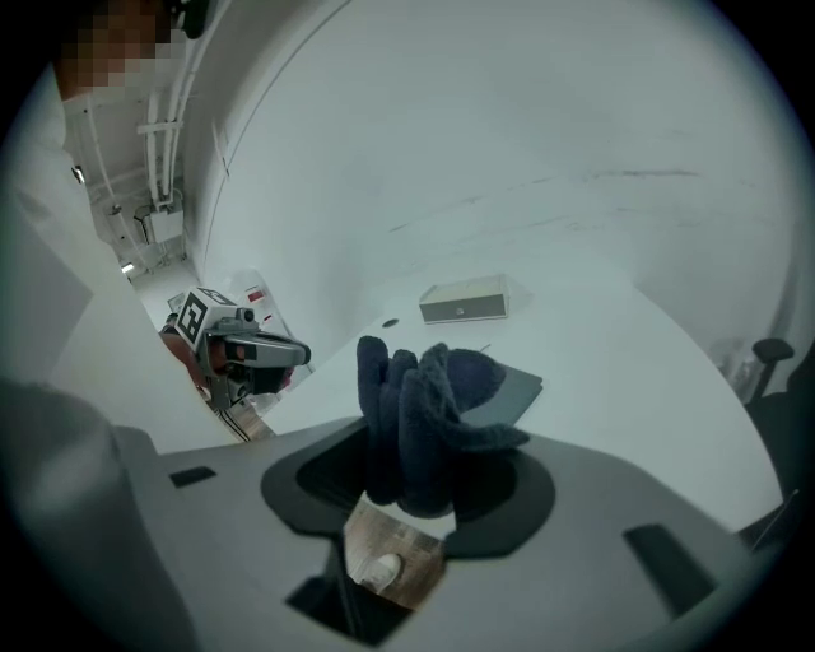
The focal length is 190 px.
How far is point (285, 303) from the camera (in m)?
1.297
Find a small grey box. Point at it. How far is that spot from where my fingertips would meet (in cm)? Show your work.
Where the fingertips would meet: pixel (395, 412), depth ~ 10.7 cm
Small grey box: pixel (476, 297), depth ~ 48.0 cm
Forward = object depth - fingertip depth = 48.0 - 10.7 = 37.3 cm
Right of the fingertips ~ 18.8 cm
Down from the fingertips ~ -11.7 cm
Distance = sqrt(forward**2 + right**2 + down**2) = sqrt(37.3**2 + 18.8**2 + (-11.7)**2) = 43.4 cm
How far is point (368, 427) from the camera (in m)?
0.091
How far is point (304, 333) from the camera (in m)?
1.334
